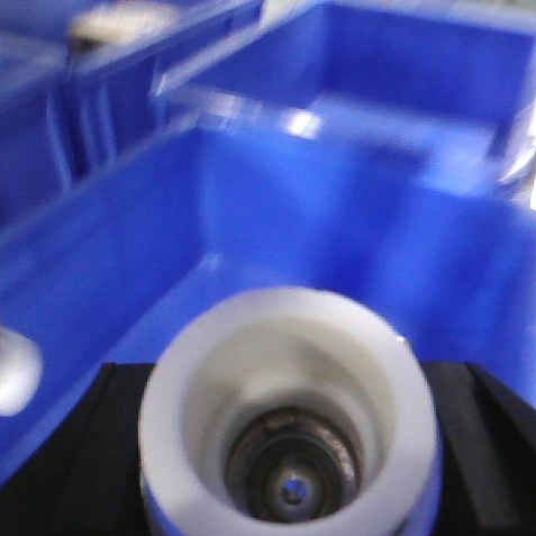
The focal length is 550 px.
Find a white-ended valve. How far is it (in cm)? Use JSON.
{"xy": [289, 426], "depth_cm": 10.7}
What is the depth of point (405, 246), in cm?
47.3
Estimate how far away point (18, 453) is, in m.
0.38
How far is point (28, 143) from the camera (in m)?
0.51
